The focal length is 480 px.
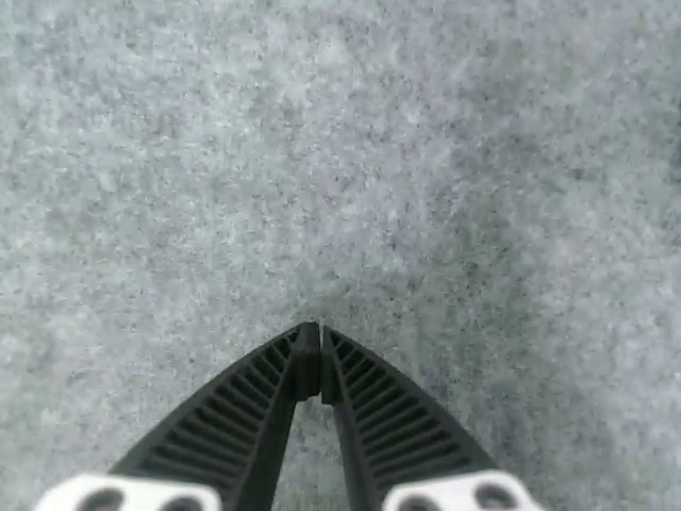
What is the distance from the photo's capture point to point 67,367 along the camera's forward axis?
12.9 centimetres

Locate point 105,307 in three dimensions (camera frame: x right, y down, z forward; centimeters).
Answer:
(-6.7, 1.4, 13.1)

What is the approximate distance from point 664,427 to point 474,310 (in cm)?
6.4

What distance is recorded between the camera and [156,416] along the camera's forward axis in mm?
129

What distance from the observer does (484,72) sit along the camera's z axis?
5.69 inches

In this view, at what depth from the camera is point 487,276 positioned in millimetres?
138

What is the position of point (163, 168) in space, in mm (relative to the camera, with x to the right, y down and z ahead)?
(-53, -25, 135)

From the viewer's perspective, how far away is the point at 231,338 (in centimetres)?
13.2

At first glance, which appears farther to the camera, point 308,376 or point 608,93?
point 608,93

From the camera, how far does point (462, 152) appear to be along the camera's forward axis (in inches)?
5.57

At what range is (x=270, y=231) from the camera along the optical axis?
136mm

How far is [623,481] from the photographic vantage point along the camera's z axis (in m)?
0.136

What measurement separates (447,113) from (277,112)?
0.050 m

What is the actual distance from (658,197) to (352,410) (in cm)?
11.5

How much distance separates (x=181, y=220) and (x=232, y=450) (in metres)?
0.070

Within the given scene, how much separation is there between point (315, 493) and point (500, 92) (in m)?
0.127

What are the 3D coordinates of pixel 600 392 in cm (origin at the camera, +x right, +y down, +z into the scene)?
(7.1, 3.9, 13.8)

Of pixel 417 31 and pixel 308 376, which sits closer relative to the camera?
pixel 308 376

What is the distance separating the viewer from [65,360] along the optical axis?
0.423ft

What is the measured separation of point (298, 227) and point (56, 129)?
0.237 ft
